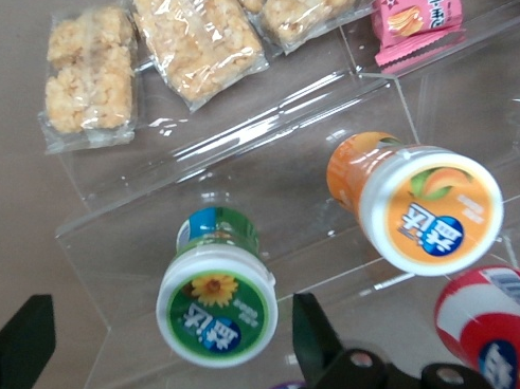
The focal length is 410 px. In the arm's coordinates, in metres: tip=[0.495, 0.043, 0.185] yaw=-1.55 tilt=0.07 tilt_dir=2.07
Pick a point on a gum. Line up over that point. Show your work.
Gum: pixel (217, 298)
Spot straight below the gripper: (184, 268)
Gap right in the image ≈ 0.015 m
Gap up in the image ≈ -0.013 m
Image right, in the arm's axes = (cos(yaw), sin(yaw)) = (cos(-1.55), sin(-1.55)) = (0.021, -1.000)
Image up, in the arm's axes = (-sin(yaw), cos(yaw)) = (1.000, 0.021)
Move = gap right * image right + gap up * image up = 0.015 * (0.021, -1.000) + (-0.013) * (1.000, 0.021) = (-0.013, -0.015) m
Target = tip + move = (0.495, 0.043) + (-0.013, -0.015) = (0.482, 0.028) m
Length of the move = sqrt((-0.013)^2 + (-0.015)^2) = 0.01985 m
Lined up before the move (within 0.02 m)? 0.01985 < 0.02, so yes
